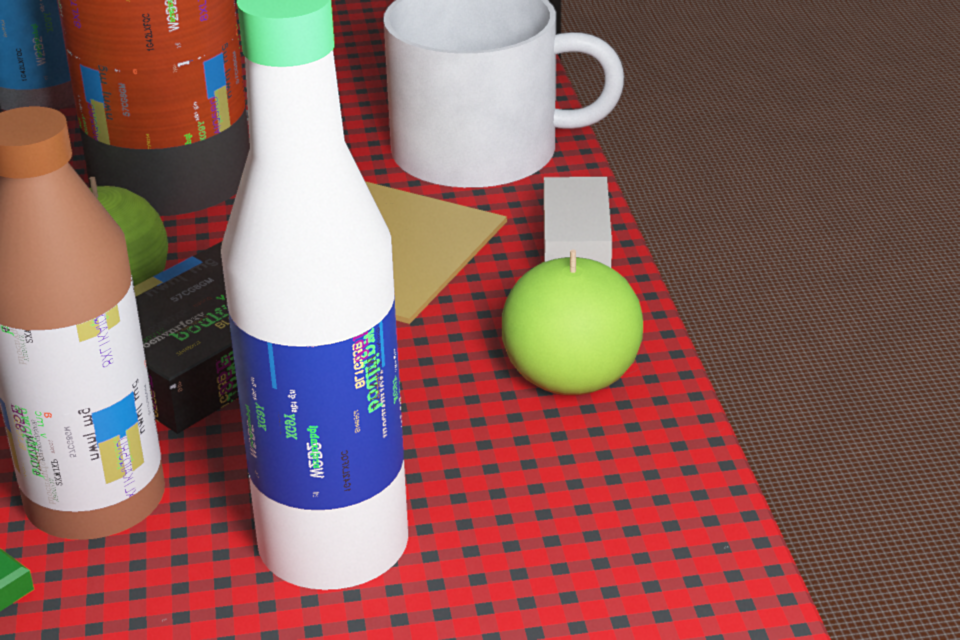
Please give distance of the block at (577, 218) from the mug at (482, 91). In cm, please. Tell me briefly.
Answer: Looks like 10.3 centimetres.
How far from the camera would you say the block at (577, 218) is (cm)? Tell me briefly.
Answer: Around 81.3 centimetres.
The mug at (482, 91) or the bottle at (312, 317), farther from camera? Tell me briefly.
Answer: That would be the mug.
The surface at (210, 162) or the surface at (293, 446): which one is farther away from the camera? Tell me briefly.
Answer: Looks like the surface at (210, 162).
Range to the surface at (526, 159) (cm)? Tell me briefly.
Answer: Its depth is about 90.8 centimetres.
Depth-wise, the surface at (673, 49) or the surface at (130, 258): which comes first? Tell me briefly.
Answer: The surface at (130, 258) is nearer.
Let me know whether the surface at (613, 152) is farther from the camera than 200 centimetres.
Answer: Yep
